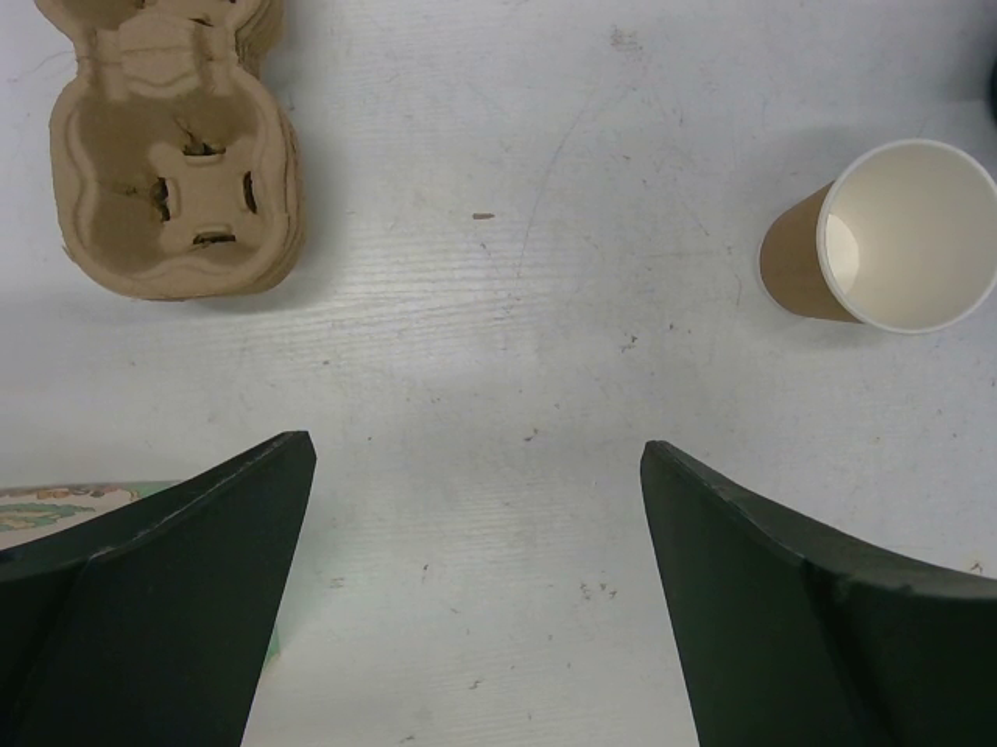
- For avoiding the small brown kraft-paper cup near 795,280, which lateral direction is correct for the gripper?
- left
- To line up with the kraft cup near 888,249, does the gripper go right or left?
- right
- Would the gripper's fingertips be short of the kraft cup near 888,249 after a 11cm push forward? True or false?
- true
